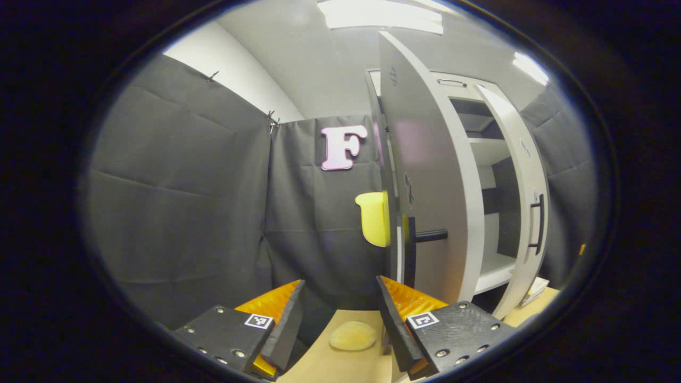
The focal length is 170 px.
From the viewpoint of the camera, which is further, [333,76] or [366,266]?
[333,76]

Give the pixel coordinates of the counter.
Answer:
[340,364]

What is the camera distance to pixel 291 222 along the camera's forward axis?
0.87 meters

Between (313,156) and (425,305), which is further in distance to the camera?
(313,156)

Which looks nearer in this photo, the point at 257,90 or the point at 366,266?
the point at 366,266

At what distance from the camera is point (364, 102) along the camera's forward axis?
8.168 feet

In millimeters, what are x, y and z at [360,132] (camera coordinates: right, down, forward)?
(131, -446, 1010)

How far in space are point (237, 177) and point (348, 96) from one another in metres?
2.40

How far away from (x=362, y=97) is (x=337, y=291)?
2878mm

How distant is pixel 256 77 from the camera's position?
1.39 m

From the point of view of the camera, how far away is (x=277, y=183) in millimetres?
947

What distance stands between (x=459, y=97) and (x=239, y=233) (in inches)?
41.76

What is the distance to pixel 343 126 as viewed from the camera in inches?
41.85

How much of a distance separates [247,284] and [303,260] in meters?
0.33

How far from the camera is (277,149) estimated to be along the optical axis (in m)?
1.03

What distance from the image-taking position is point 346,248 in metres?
0.81

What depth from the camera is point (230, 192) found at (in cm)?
69.5

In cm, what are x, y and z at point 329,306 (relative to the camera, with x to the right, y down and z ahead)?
(-6.3, 70.5, 75.1)
